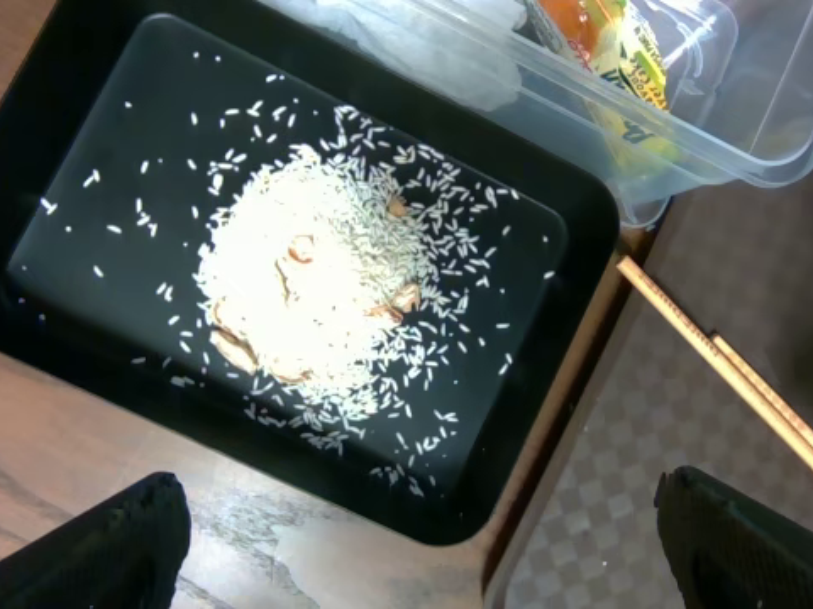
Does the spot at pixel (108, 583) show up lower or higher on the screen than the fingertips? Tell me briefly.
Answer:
In the frame, the spot at pixel (108, 583) appears lower than the fingertips.
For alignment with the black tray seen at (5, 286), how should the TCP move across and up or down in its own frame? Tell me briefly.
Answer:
Shift 0.201 m left and 0.036 m down.
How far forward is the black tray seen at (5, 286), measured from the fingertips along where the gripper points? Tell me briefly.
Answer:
0.171 m forward.
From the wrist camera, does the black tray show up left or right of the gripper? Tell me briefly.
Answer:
Easy: left.
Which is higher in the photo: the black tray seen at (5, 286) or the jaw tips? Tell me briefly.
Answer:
In the photo, the black tray seen at (5, 286) appears higher than the jaw tips.
